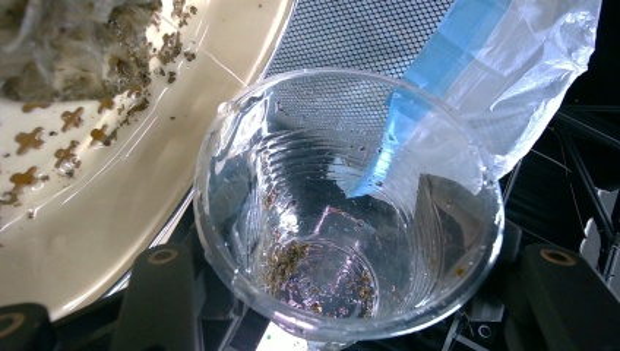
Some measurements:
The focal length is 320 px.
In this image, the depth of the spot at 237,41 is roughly 11.7 cm.
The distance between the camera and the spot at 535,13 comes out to 10.8 cm.
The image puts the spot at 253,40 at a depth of 11.9 cm.
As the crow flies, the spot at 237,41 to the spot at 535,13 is 10.5 cm.
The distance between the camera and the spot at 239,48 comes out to 11.9 cm.
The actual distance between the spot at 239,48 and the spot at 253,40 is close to 0.6 cm.
